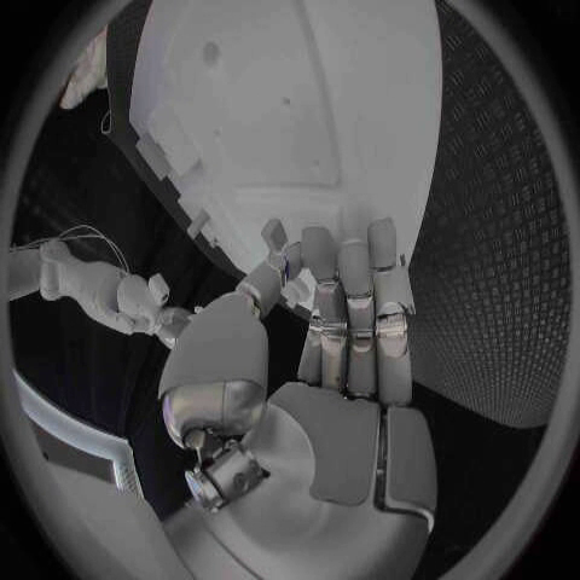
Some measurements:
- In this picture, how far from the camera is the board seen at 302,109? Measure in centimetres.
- Maybe 5.8 cm.
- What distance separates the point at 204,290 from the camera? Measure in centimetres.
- The point at 204,290 sits about 110.8 cm away.
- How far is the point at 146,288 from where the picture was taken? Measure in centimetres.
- 27.3 cm, roughly.
